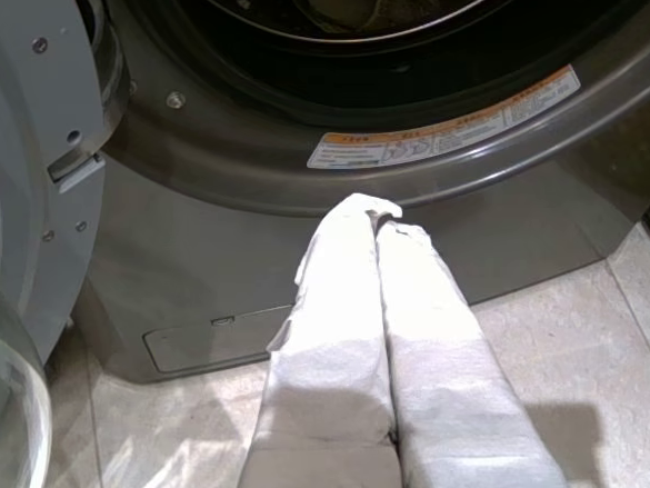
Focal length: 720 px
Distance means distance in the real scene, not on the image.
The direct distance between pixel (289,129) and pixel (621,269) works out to 56.1 cm.
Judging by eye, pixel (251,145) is 56.5 cm from the camera.
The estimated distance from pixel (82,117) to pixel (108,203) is 14.8 cm.
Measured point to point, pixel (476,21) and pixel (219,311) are 35.9 cm apart.
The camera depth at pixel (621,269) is 93.2 cm.
